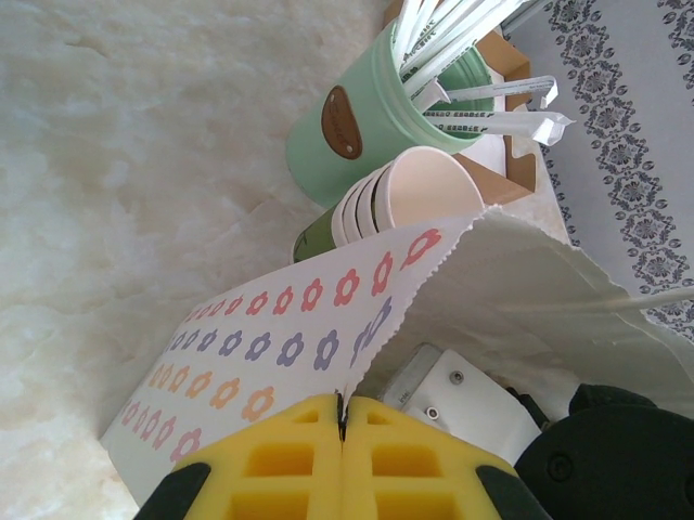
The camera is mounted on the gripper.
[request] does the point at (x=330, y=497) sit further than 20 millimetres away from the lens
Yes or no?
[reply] yes
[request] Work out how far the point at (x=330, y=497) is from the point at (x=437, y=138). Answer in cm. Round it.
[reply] 27 centimetres
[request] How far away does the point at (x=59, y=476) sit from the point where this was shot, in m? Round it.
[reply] Roughly 0.26 metres from the viewpoint.
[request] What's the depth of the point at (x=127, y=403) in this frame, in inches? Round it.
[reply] The point at (x=127, y=403) sits about 11 inches away.
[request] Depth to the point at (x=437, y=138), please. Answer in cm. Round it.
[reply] Its depth is about 29 centimetres.
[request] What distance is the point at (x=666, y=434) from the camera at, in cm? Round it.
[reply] Approximately 8 centimetres.
